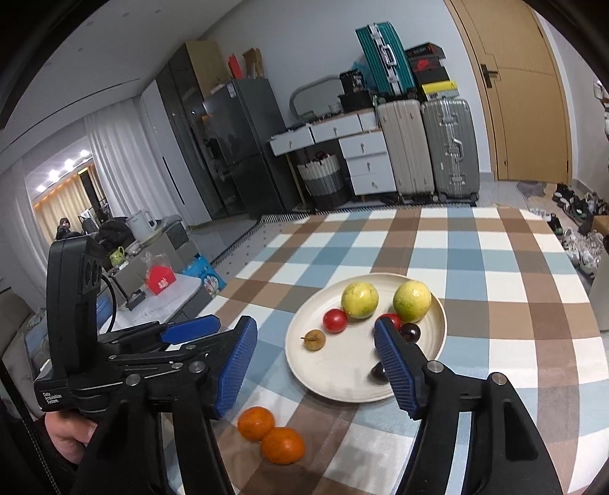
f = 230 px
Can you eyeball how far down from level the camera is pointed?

27°.

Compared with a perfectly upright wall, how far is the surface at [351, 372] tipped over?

89°.

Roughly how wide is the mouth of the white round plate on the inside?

18.5 cm.

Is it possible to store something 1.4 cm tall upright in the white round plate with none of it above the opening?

Yes.

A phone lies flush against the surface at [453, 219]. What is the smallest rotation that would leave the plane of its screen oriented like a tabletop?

0°.

